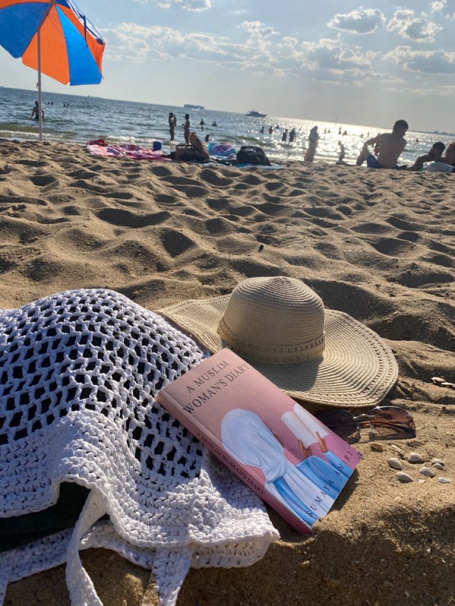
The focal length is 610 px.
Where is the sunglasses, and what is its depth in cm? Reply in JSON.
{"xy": [374, 418], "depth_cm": 84.9}
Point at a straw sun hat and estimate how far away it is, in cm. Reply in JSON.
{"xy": [293, 341], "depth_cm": 89.9}
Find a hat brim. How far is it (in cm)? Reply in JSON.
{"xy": [309, 380], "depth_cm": 87.4}
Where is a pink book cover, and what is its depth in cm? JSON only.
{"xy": [262, 436], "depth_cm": 71.3}
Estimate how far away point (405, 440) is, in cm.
82.3
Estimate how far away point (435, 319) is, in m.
1.18
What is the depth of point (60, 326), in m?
0.72
